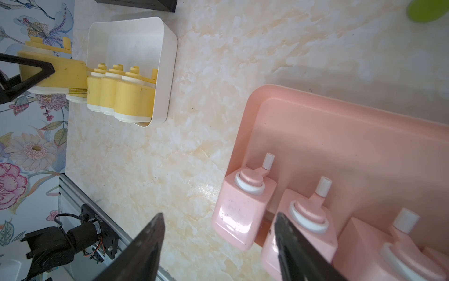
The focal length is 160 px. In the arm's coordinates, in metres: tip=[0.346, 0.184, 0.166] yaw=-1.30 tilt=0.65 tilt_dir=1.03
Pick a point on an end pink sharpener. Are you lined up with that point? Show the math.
End pink sharpener: at (247, 190)
Where the gripper would land if lowered vertically: (257, 184)
Gap right in the picture ≈ -0.010 m
Gap up in the picture ≈ -0.007 m
Picture right, in the arm's axes = (cos(yaw), sin(yaw)) = (cos(-1.30), sin(-1.30)) = (0.267, -0.964)
Picture up, in the arm's axes = (-sin(yaw), cos(yaw)) = (0.964, 0.267)
Move = gap right × picture right + gap up × picture up = -0.010 × (0.267, -0.964) + (-0.007) × (0.964, 0.267) = (-0.009, 0.008) m
New position = tip + move = (0.346, 0.184) + (-0.009, 0.008) = (0.337, 0.192) m
Length of the move = √((-0.009)² + 0.008²) = 0.012 m
Lined up (within 0.02 m)? 0.012 < 0.02, so yes
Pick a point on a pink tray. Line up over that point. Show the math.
Pink tray: at (381, 152)
Where the gripper would land if lowered vertically: (257, 184)
Gap right in the picture ≈ 0.119 m
Gap up in the picture ≈ 0.032 m
Picture right, in the arm's axes = (cos(yaw), sin(yaw)) = (cos(-1.30), sin(-1.30)) = (0.267, -0.964)
Picture up, in the arm's axes = (-sin(yaw), cos(yaw)) = (0.964, 0.267)
Move = gap right × picture right + gap up × picture up = 0.119 × (0.267, -0.964) + 0.032 × (0.964, 0.267) = (0.063, -0.106) m
New position = tip + move = (0.346, 0.184) + (0.063, -0.106) = (0.409, 0.078) m
Length of the move = √(0.063² + (-0.106)²) = 0.123 m
Lined up before moving (within 0.02 m)? 0.123 ≥ 0.02, so no
